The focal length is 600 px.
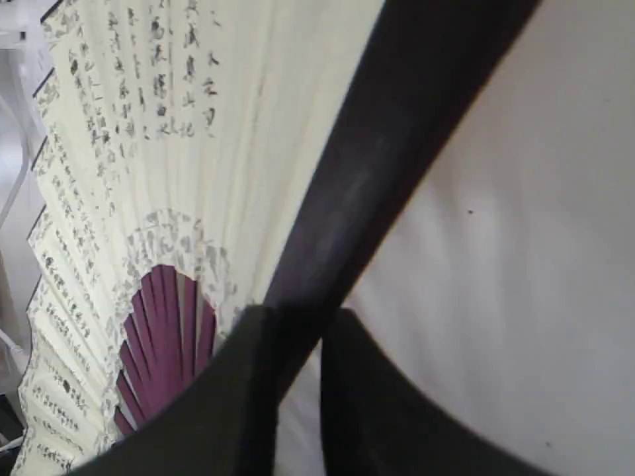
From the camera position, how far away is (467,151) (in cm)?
18.5

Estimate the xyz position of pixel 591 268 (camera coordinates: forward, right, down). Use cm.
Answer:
(16.3, 7.2, 0.8)

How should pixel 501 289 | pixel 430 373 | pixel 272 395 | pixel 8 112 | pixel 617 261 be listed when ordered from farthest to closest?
pixel 8 112
pixel 430 373
pixel 501 289
pixel 617 261
pixel 272 395

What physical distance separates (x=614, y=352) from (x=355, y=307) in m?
0.107

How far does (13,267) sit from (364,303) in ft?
2.891

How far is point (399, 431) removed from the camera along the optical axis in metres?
0.072

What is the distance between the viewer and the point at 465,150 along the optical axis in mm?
185

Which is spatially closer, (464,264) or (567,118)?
(567,118)

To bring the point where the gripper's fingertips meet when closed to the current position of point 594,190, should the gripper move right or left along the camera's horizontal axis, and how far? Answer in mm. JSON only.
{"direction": "right", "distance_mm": 75}

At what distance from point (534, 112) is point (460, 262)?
0.056 meters

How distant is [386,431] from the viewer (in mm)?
72

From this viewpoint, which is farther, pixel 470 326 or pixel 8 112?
pixel 8 112

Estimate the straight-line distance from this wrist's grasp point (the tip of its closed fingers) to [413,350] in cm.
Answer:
11.4

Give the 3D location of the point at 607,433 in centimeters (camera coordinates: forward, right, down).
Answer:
(17.1, 7.9, 5.3)

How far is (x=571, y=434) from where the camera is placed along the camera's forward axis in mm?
180

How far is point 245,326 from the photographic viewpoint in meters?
0.105

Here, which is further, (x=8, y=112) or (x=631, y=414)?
(x=8, y=112)

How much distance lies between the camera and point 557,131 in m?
0.161

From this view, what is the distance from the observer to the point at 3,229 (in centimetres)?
97.2

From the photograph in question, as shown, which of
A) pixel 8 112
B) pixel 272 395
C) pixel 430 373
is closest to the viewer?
pixel 272 395

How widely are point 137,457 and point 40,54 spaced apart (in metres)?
0.457

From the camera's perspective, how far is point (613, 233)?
0.511 feet

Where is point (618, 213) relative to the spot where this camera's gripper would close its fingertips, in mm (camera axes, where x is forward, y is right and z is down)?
(31, 79, -29)

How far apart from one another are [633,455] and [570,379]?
23mm

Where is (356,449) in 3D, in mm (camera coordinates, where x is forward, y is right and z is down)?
(72, 5, 25)

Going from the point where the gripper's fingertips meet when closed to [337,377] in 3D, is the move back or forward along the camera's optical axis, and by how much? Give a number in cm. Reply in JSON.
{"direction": "back", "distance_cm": 2.9}

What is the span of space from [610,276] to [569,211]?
19 mm
